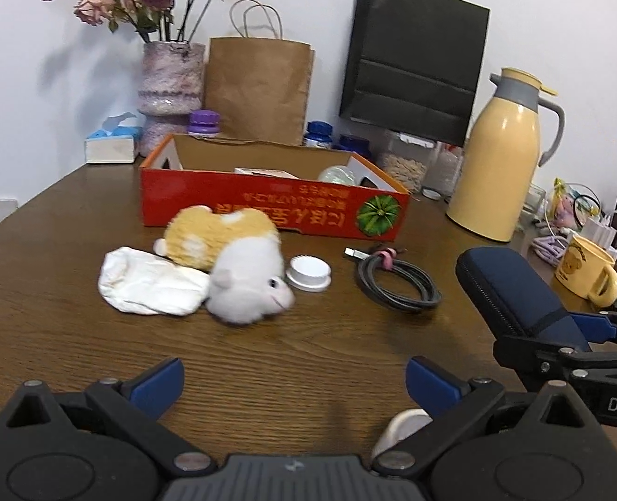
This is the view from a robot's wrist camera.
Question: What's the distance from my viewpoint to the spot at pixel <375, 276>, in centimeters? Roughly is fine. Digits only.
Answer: 37

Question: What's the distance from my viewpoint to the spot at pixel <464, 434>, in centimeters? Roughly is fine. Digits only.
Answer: 7

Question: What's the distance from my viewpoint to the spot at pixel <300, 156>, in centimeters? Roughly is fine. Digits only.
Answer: 60

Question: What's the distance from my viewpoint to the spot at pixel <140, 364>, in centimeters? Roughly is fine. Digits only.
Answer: 20

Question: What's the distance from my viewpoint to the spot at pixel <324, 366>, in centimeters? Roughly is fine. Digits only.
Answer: 24

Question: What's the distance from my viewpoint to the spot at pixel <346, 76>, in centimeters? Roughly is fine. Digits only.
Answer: 68

